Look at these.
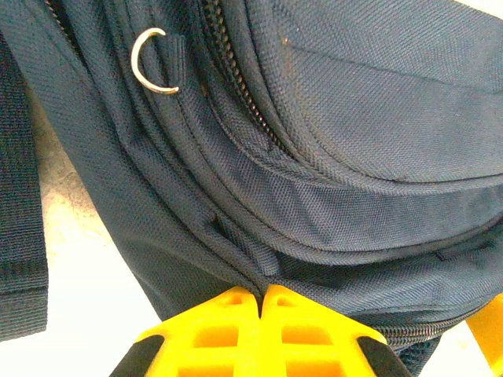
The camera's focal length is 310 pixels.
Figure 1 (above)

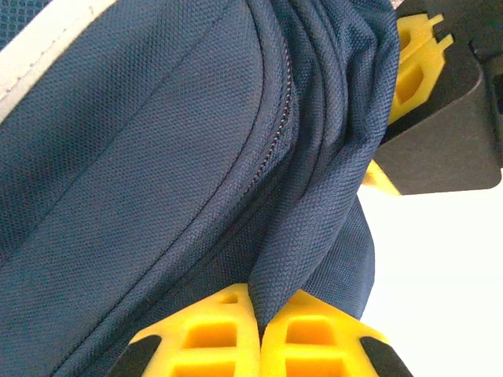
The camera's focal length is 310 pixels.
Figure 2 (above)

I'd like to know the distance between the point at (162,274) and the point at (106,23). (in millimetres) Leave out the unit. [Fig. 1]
78
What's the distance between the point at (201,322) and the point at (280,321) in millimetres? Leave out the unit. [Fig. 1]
18
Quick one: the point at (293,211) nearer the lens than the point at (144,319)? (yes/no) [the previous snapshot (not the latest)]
Yes
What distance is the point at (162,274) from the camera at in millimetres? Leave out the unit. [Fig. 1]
104
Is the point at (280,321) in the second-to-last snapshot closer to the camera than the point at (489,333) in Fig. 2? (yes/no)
Yes
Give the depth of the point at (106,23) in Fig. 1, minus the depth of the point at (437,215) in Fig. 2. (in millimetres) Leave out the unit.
-108
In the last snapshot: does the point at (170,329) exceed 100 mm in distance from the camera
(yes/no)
No
